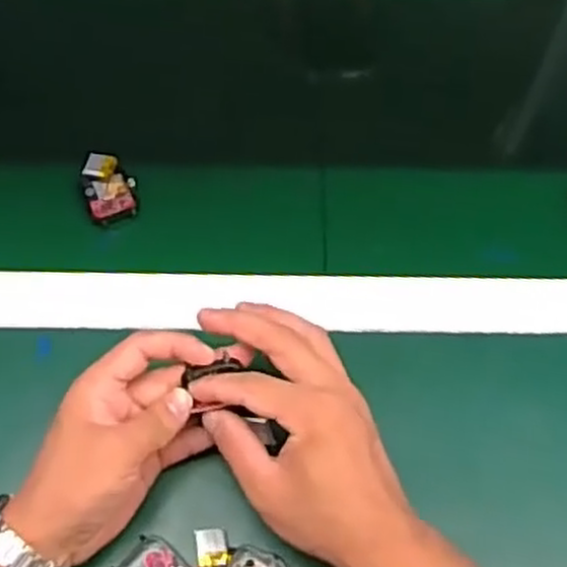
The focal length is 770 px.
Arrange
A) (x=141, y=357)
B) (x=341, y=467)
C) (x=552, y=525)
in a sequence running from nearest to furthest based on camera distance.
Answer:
(x=341, y=467) → (x=141, y=357) → (x=552, y=525)

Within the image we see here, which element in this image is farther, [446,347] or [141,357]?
[446,347]

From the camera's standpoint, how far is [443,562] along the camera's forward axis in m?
0.40

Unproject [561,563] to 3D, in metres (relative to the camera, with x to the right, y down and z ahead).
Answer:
(0.159, 0.160, 0.464)

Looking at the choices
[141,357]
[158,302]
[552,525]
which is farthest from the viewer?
[158,302]

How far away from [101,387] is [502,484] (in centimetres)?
24.9

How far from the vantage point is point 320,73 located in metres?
1.09

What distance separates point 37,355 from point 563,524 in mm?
340

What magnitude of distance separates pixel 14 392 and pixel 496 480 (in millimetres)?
305

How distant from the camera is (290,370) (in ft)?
1.39

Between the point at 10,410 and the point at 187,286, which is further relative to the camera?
the point at 187,286

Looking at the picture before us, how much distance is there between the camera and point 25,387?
49.7cm

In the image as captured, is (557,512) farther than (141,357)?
Yes

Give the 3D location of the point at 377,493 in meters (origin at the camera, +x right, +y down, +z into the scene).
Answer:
(0.046, 0.103, 0.395)

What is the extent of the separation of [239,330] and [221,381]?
0.102 ft

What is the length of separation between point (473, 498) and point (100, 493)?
22.4cm

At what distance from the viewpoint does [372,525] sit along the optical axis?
1.285 ft

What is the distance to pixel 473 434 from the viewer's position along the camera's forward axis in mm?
499

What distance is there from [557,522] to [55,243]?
40.7 centimetres

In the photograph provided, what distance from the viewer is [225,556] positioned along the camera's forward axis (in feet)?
1.47

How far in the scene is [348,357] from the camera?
0.52 m

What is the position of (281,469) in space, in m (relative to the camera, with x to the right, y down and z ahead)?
(-0.001, 0.094, 0.404)

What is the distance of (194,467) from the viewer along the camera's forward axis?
1.557 ft
